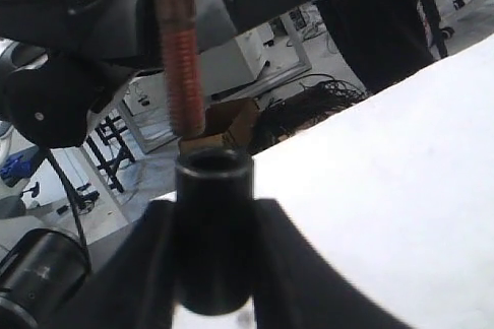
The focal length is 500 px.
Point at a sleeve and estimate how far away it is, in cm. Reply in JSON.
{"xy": [213, 233], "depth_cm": 10.5}
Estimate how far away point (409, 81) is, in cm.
75.7
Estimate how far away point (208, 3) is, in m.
0.155
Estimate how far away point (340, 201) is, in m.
0.579
